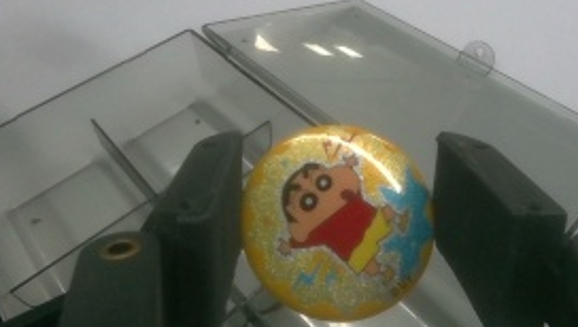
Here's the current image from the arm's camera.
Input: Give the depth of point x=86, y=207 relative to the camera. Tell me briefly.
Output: 217 mm, roughly.
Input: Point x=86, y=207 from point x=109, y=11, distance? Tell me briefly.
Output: Close to 166 mm.
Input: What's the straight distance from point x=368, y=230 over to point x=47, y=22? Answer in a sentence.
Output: My estimate is 311 mm.
